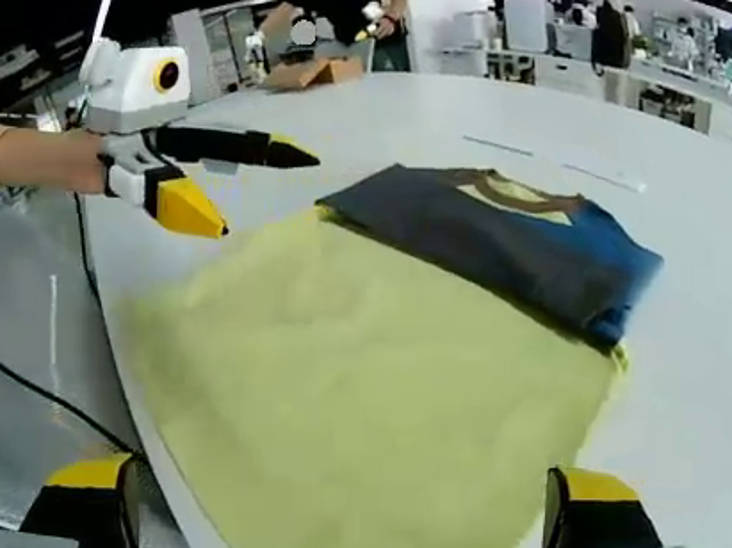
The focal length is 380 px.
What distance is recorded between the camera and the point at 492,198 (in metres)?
0.39

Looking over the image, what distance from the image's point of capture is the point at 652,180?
418 millimetres

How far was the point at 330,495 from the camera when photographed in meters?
0.17

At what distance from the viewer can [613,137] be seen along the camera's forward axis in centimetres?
56.7

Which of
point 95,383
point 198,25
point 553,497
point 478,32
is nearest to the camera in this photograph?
point 553,497

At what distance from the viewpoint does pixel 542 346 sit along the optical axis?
23.0 cm

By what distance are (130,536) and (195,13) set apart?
6.03 meters

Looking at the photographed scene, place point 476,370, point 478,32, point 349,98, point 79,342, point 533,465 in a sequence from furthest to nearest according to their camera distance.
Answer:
point 478,32 → point 349,98 → point 79,342 → point 476,370 → point 533,465

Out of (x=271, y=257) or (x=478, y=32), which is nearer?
(x=271, y=257)

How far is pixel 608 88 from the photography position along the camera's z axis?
74.77 inches

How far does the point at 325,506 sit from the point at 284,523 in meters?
0.02

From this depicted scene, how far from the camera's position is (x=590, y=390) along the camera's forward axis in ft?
0.64

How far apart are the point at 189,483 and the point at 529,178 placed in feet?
1.55

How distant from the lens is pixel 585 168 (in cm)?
45.6

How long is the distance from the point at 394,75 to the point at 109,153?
1275mm

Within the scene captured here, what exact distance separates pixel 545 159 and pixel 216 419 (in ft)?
1.72

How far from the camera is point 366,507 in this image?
0.530 feet

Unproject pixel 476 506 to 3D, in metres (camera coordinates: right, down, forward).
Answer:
(0.057, 0.113, 0.154)

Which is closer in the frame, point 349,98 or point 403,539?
point 403,539

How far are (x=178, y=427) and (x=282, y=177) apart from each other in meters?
0.40

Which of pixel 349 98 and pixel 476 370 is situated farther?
pixel 349 98

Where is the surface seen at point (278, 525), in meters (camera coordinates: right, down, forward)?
(-0.042, 0.127, 0.156)

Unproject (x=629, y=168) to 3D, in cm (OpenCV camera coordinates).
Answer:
(40.0, -16.3, 45.2)
